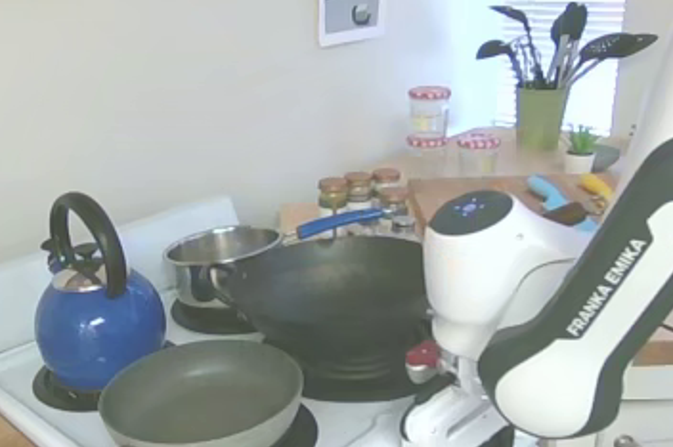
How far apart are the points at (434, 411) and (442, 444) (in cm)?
3.8
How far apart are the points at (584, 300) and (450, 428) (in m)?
0.25
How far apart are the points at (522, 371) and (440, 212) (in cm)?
15.9
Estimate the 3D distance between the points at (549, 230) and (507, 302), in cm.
6.8
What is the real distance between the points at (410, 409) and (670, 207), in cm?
31.2
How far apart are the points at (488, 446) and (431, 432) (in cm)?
10.7
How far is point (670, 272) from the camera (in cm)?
44.1
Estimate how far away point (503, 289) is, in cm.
60.6
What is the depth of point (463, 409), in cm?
68.5
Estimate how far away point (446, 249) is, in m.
0.60
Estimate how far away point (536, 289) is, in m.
0.56
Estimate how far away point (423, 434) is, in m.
0.67
